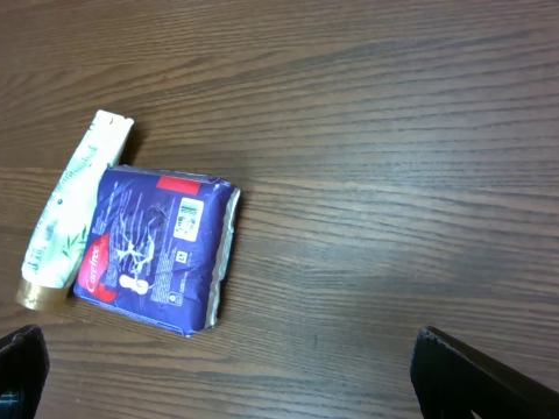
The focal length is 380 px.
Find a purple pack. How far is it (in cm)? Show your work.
Position in the image: (154, 263)
Edge pixels: (142, 321), (171, 172)
Size in pixels = sqrt((171 - 142)^2 + (321 - 172)^2) = 152 px
True size ≈ 12.5 cm
Distance from the camera = focal length * true size / size in pixels = 380 * 12.5 / 152 = 31.2 cm
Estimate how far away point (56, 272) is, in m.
0.37
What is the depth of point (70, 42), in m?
0.45
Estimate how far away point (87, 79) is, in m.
0.43
